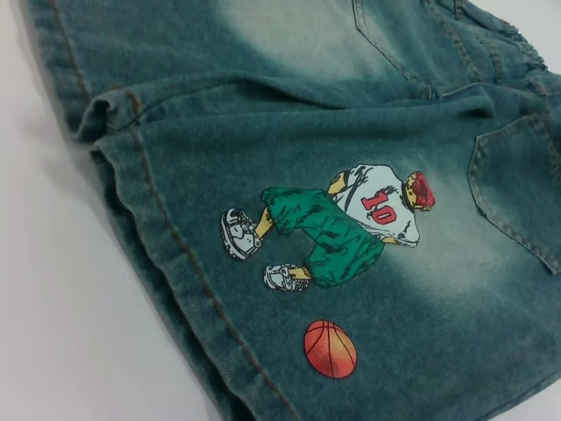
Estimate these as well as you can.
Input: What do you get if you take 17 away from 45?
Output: 28
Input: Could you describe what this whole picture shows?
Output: A pair of faded blue-green denim shorts lies on a plain white surface. One leg is printed with a cartoon basketball player wearing a white number 10 jersey and green bottoms, with an orange basketball nearby. Pockets and part of a gathered waistband can be seen toward the right.
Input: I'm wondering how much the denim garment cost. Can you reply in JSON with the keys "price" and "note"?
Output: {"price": null, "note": "The photo doesn't show what the garment cost."}
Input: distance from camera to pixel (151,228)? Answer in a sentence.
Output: Pixel (151,228) sits about 0.224 m away.
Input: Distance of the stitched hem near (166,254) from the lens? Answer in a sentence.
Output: The stitched hem near (166,254) sits about 0.222 m away.
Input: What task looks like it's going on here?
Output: Probably handling or folding clothing
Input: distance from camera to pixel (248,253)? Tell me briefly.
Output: About 0.244 m from the camera.
